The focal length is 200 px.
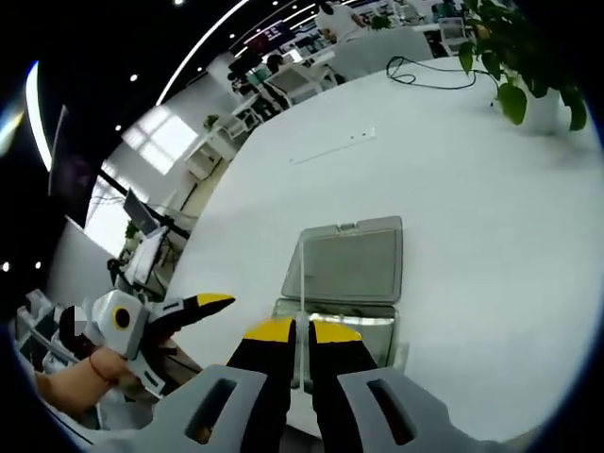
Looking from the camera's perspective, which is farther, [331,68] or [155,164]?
[155,164]

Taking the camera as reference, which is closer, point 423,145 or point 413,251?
point 413,251

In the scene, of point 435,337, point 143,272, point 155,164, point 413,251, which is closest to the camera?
point 435,337

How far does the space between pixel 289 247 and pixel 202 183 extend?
5.000 meters

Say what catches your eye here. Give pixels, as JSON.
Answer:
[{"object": "divider", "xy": [301, 283]}]

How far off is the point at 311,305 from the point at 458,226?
22.8 cm

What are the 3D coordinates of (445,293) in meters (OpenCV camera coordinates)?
(0.170, 0.075, 0.183)

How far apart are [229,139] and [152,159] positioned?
2.308m

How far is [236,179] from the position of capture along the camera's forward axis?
768 millimetres

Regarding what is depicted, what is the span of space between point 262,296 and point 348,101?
2.308 feet

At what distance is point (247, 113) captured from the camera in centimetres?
308.2

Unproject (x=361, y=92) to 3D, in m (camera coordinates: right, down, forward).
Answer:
(0.224, -0.523, 0.603)

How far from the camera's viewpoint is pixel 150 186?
3657 millimetres

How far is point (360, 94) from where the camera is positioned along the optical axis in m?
0.597

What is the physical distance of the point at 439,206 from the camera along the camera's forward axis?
0.243m

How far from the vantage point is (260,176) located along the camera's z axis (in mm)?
637

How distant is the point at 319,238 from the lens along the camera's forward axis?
0.314 metres

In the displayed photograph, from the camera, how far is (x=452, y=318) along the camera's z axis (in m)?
0.163
